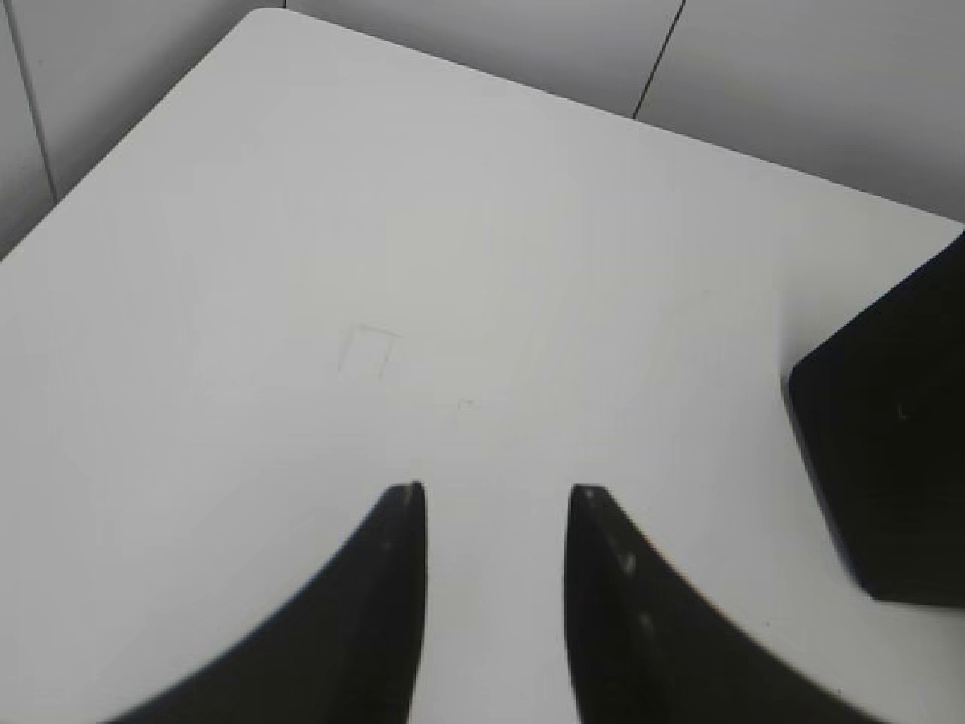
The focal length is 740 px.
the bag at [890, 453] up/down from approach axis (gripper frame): Down 12 centimetres
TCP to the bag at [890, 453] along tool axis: 25 centimetres
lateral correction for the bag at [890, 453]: Right 21 centimetres
